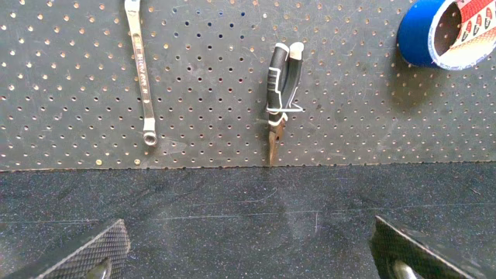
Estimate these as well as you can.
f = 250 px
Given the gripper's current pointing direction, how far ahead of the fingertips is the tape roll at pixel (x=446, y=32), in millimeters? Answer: 288 mm
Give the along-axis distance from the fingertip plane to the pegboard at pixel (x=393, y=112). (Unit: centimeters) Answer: 28.6 cm
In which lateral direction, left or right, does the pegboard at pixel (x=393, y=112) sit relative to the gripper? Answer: right
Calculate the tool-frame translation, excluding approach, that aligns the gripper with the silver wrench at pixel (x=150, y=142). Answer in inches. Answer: left 5.5 in, then down 3.1 in
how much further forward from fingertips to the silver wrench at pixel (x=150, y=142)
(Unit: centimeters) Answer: 22.1 cm
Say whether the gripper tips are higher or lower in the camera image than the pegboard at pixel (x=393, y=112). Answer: lower
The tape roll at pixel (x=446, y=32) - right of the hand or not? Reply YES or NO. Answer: YES
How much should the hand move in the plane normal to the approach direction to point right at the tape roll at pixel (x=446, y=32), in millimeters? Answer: right 238 mm, then up 56 mm
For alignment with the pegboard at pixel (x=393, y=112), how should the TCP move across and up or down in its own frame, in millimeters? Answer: right 200 mm, then down 53 mm
